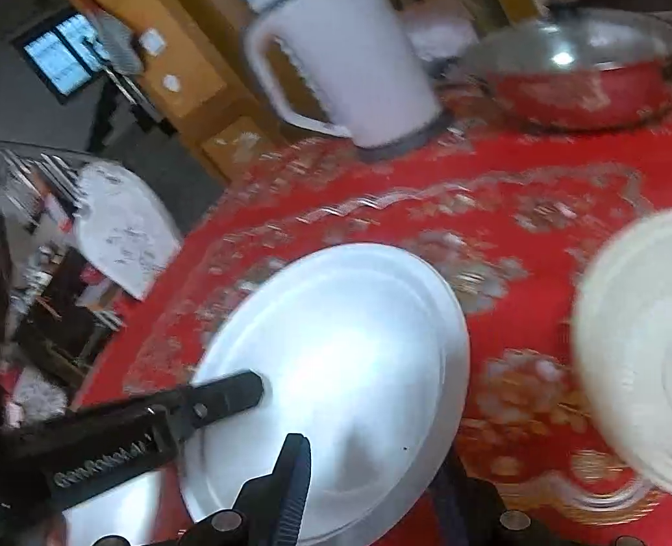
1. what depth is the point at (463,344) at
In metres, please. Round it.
0.11
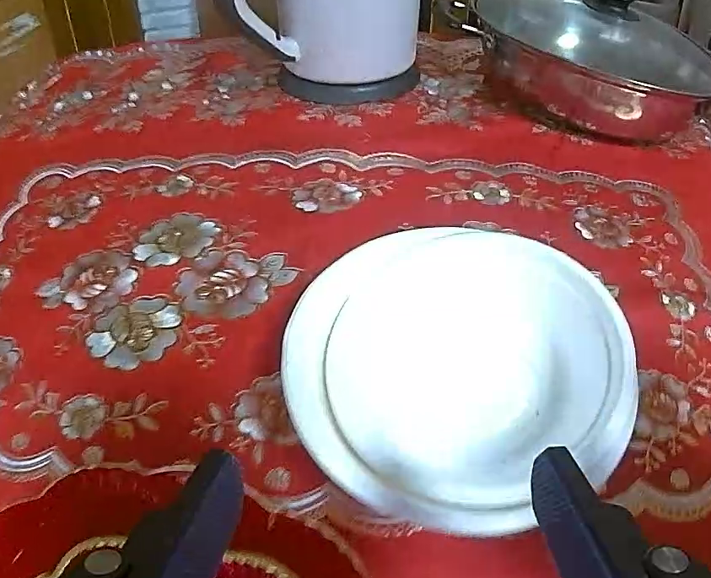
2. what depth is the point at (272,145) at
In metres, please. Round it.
0.41
